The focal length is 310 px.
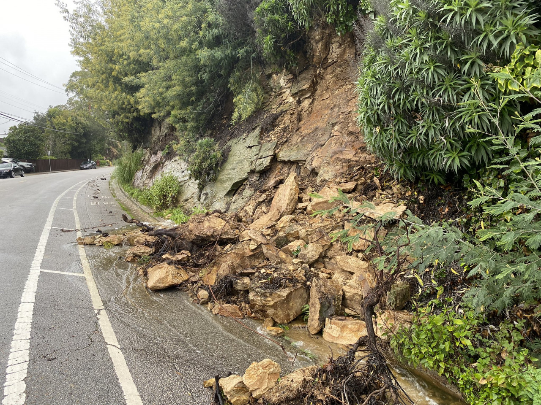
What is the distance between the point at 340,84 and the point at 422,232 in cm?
668

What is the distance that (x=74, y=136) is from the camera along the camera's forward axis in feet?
161

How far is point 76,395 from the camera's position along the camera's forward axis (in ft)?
9.66

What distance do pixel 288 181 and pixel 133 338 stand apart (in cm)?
464

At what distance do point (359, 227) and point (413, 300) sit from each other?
65.0 inches

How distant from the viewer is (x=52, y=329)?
4.04 metres

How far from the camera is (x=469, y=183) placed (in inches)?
170

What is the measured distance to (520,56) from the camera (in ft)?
11.2

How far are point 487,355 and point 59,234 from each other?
31.7ft

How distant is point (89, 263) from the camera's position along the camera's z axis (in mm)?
6688

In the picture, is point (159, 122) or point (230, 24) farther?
point (159, 122)

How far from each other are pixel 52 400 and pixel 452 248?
13.1 ft

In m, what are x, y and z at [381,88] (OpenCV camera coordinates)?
(1.68, -1.72, 4.72)

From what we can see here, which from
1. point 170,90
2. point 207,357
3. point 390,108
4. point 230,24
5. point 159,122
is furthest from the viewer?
point 159,122

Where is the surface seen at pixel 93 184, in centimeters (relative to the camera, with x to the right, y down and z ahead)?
(-1268, -128, 2231)

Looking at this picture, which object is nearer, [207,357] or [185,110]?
[207,357]

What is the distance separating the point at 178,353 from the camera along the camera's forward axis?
3.74 meters

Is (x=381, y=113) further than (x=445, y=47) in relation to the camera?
Yes

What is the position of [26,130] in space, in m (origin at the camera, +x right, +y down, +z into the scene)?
(-29.83, -8.87, 38.19)

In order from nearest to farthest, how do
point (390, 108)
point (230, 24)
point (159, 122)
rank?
point (390, 108)
point (230, 24)
point (159, 122)

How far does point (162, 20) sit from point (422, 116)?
10.7 metres

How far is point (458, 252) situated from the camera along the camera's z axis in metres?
3.34

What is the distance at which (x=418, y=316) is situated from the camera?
12.2 ft
